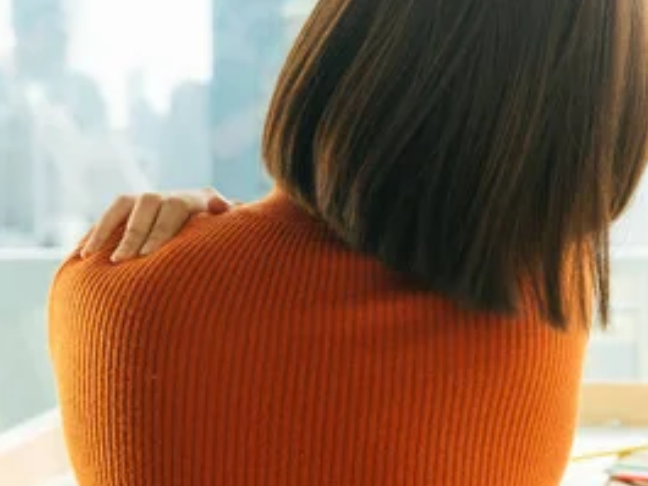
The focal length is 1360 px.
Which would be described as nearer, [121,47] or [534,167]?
[534,167]

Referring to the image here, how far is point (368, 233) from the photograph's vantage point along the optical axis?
2.73 ft

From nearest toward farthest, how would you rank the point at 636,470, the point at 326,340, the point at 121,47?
1. the point at 326,340
2. the point at 636,470
3. the point at 121,47

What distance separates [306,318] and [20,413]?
54.2 inches

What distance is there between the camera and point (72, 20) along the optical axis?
6.56 ft

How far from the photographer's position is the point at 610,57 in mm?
856

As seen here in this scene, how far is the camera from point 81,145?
2020mm

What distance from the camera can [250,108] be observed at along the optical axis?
1.99m

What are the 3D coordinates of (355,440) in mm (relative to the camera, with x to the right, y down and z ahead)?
(19, 115, 794)

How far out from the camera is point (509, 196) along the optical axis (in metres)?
0.83

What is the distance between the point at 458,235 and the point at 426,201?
28mm

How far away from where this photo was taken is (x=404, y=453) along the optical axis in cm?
80

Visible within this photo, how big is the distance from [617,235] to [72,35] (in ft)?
3.39

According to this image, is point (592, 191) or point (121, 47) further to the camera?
point (121, 47)

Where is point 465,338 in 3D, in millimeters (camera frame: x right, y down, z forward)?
(84, 57, 804)

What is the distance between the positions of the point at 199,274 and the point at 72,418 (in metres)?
0.14

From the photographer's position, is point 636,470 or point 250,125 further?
point 250,125

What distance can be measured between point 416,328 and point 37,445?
0.79 m

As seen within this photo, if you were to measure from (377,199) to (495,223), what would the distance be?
0.24ft

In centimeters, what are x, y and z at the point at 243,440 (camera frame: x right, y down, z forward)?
(-5, 11, 80)

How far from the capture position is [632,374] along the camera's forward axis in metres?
1.90

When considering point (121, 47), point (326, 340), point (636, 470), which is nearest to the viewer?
point (326, 340)

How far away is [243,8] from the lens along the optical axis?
1969 mm
